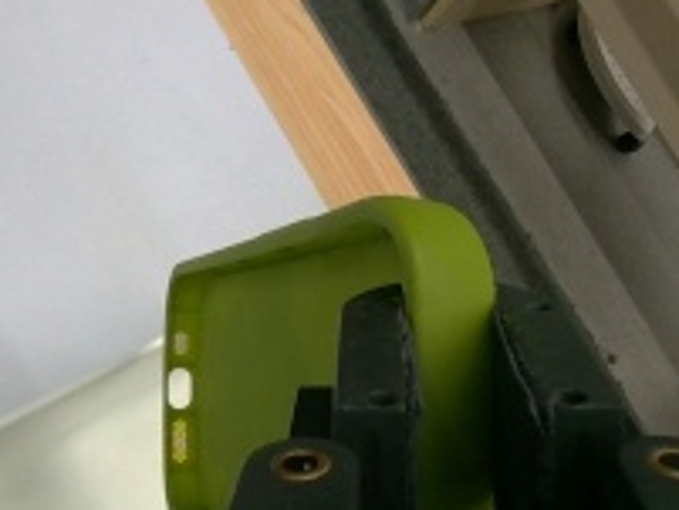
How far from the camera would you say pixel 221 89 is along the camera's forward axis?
1.470 ft

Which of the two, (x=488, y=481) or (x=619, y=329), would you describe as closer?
(x=488, y=481)

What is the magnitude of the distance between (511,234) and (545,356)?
1.48 m

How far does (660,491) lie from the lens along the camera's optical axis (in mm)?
62

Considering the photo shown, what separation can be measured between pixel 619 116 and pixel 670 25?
0.55 metres

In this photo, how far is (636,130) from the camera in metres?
1.78

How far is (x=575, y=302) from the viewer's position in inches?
60.41

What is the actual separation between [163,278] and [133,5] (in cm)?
17.3

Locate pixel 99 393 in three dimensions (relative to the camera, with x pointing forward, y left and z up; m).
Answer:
(0.333, 0.107, -0.063)

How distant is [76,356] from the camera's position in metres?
0.34

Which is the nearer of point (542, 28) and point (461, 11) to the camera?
point (461, 11)

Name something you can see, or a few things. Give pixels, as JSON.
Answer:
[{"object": "green phone case", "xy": [261, 356]}]

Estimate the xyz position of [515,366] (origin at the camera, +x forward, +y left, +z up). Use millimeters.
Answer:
(83, -20, -13)

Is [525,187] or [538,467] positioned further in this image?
[525,187]

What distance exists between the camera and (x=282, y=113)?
49.2 cm

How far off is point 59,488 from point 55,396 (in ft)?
0.13

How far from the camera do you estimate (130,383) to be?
0.34 meters

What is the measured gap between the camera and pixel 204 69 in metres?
0.45
